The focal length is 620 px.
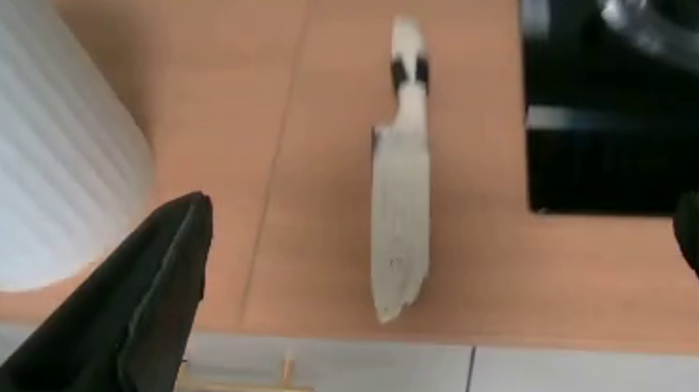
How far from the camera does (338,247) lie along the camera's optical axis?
1.455ft

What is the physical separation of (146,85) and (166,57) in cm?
3.4

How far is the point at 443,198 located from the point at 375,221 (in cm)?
5.5

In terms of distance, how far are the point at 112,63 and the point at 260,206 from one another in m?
0.211

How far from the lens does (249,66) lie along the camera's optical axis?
54.4 centimetres

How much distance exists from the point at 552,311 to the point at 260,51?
1.080ft

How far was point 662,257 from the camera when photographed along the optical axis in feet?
1.347

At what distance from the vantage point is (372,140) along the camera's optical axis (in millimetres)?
483

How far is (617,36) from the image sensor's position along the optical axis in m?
0.512

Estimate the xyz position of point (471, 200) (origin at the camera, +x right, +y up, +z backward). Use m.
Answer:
(0.091, -0.004, -0.449)

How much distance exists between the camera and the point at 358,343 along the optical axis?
1.354 ft

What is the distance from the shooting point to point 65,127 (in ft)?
1.224

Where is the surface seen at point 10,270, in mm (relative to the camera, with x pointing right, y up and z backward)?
(-210, -47, -405)

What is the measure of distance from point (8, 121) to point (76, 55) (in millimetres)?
66

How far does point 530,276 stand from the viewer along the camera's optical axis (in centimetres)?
41.5

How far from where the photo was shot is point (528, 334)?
396 mm

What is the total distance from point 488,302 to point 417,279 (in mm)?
51

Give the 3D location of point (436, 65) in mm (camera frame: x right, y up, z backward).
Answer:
(75, 110, -522)
